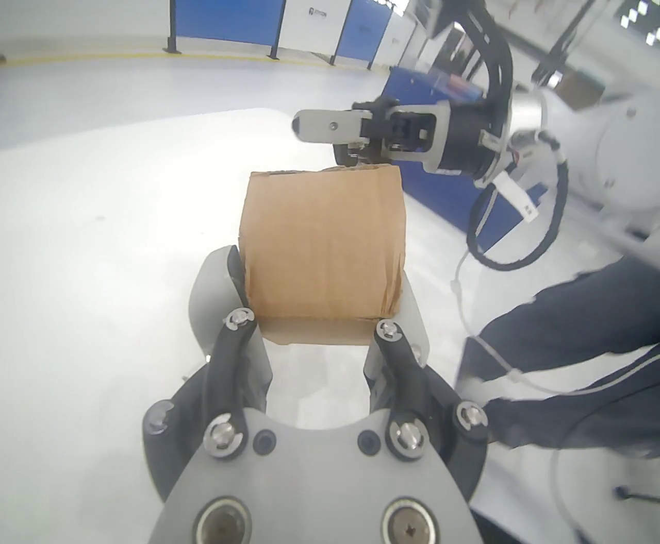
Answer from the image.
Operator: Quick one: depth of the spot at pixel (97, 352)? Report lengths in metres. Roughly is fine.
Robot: 0.19 metres
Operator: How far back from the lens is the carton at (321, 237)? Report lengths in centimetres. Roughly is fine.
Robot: 12 centimetres
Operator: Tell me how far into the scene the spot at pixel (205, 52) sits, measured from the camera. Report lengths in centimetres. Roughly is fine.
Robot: 255 centimetres
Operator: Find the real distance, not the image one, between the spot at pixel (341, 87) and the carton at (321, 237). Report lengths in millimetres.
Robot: 4036 millimetres
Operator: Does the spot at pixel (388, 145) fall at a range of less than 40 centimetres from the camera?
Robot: yes
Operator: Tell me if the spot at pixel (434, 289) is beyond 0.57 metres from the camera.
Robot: no
